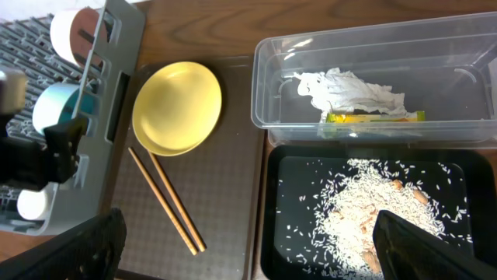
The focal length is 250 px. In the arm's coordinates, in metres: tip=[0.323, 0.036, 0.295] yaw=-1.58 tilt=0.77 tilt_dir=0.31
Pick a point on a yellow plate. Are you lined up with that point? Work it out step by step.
Yellow plate: pixel (176, 109)
Going straight down, the gripper lands at: (305, 220)
Offset right in the image ≈ -0.231 m
Offset up in the image ≈ 0.199 m
Image right, in the arm's axes = (cos(yaw), sin(yaw)) = (cos(-1.58), sin(-1.58)) = (-0.009, -1.000)
Image up, in the arm's axes = (-sin(yaw), cos(yaw)) = (1.000, -0.009)
Move = offset right · image right + offset up · image up = -0.231 · (-0.009, -1.000) + 0.199 · (1.000, -0.009) = (0.201, 0.229) m
Target = tip + move = (0.323, 0.036) + (0.201, 0.229) = (0.524, 0.265) m
Length of the move = √(0.201² + 0.229²) = 0.305 m
Lined up (within 0.02 m)? 0.305 ≥ 0.02, so no
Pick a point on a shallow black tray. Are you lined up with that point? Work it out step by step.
Shallow black tray: pixel (468, 164)
Going straight down, the gripper lands at: (305, 220)
Offset right in the image ≈ 0.212 m
Offset up in the image ≈ 0.072 m
Image right, in the arm's axes = (cos(yaw), sin(yaw)) = (cos(-1.58), sin(-1.58)) = (-0.009, -1.000)
Image up, in the arm's axes = (-sin(yaw), cos(yaw)) = (1.000, -0.009)
Move = offset right · image right + offset up · image up = 0.212 · (-0.009, -1.000) + 0.072 · (1.000, -0.009) = (0.070, -0.213) m
Target = tip + move = (0.323, 0.036) + (0.070, -0.213) = (0.393, -0.177) m
Length of the move = √(0.070² + (-0.213)²) = 0.224 m
Lined up (within 0.02 m)? 0.224 ≥ 0.02, so no
